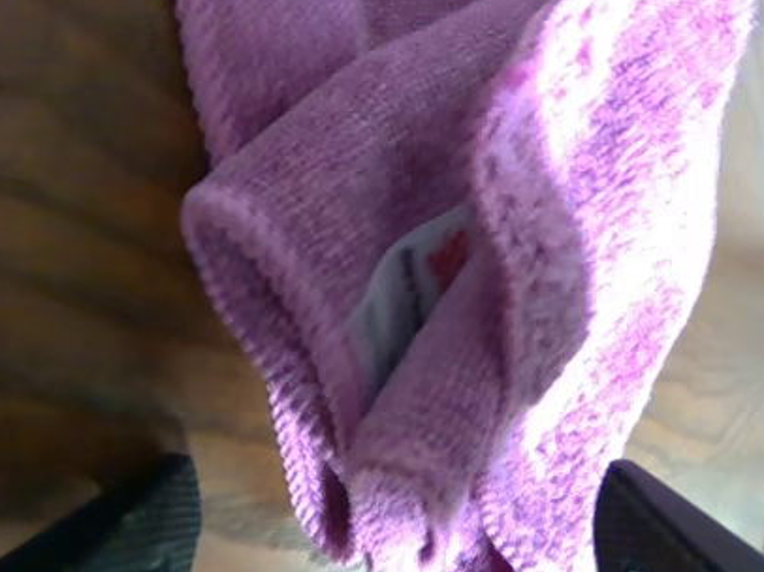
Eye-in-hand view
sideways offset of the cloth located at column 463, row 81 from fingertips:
right: 1.2 cm
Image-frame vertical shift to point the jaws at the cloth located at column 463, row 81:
up
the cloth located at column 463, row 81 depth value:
9.7 cm
